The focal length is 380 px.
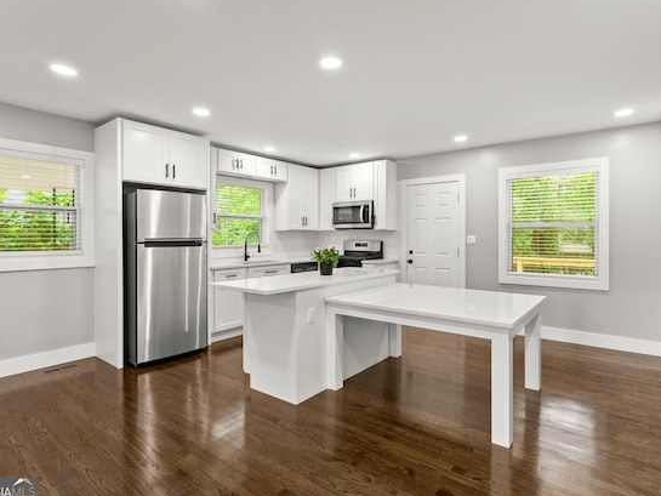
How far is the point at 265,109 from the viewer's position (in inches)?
142

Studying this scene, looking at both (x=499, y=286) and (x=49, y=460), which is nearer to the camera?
(x=49, y=460)

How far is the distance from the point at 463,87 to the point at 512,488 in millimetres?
2706

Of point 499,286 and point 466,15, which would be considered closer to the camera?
point 466,15

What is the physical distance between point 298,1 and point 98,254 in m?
3.28

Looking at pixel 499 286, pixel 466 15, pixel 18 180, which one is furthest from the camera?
pixel 499 286

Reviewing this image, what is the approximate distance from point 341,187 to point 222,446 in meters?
4.37

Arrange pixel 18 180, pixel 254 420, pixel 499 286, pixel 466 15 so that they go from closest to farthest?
pixel 466 15 < pixel 254 420 < pixel 18 180 < pixel 499 286

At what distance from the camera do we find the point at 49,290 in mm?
3805

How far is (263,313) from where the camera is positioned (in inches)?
120

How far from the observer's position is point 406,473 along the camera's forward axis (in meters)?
2.00

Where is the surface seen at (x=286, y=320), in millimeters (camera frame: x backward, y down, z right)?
(-2899, 545, -324)

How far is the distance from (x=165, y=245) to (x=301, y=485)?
280cm

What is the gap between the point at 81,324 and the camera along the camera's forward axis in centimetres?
404

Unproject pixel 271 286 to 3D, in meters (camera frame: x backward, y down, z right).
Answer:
(-2.80, 0.28, -0.43)

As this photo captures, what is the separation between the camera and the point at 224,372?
140 inches

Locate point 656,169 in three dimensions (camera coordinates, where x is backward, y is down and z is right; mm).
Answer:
(-3757, -807, 3336)

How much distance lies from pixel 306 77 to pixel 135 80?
1288 mm

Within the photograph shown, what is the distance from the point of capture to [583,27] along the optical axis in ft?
6.85

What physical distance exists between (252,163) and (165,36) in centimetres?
299

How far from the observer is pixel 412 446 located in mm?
2253

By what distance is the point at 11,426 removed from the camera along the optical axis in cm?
261

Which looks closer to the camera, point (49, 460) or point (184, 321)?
point (49, 460)
